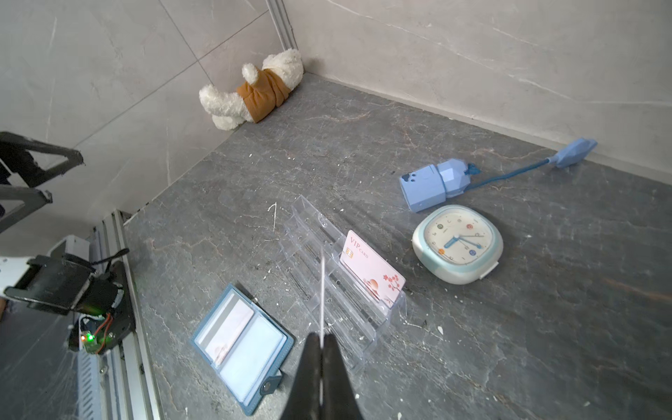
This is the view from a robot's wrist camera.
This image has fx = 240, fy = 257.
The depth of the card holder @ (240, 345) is thirty-six centimetres.
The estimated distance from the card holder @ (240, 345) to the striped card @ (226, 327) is four centimetres.
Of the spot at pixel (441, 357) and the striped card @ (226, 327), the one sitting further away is the striped card @ (226, 327).
